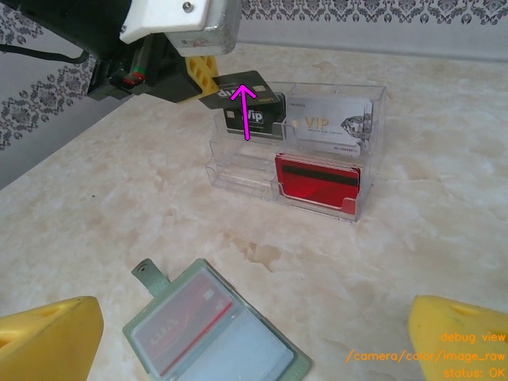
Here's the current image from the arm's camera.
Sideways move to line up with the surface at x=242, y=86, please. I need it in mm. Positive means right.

-11

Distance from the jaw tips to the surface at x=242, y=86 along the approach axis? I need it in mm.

259

